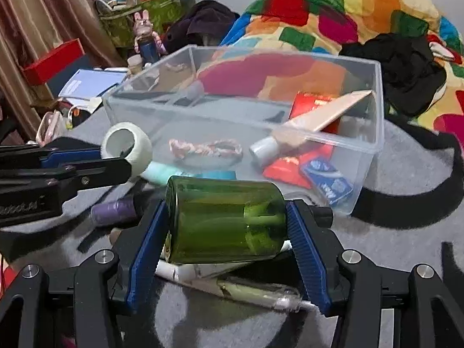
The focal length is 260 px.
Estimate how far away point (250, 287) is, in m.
0.146
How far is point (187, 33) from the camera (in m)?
0.981
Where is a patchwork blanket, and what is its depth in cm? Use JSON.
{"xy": [358, 12], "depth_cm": 70.1}
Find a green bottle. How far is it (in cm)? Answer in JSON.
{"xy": [225, 220], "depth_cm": 10.4}
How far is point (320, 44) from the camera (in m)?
0.707
